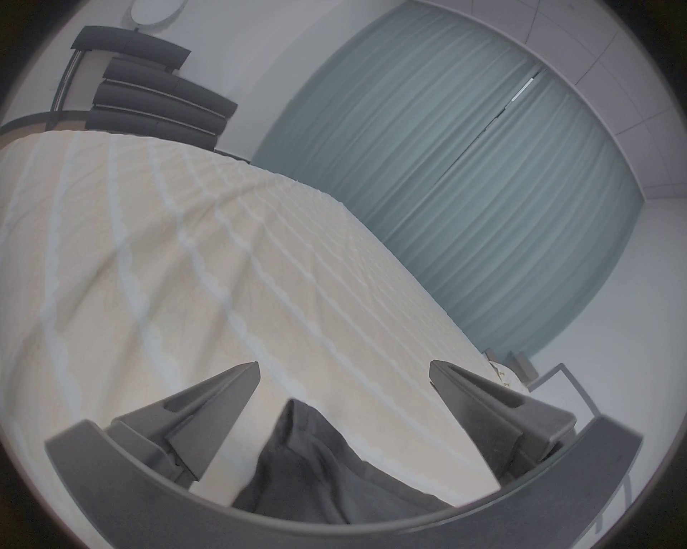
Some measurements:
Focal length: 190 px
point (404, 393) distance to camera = 0.243 m
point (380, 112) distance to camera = 1.209 m
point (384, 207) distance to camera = 1.367 m
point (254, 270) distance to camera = 0.218 m
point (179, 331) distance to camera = 0.109 m
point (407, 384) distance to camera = 0.265 m
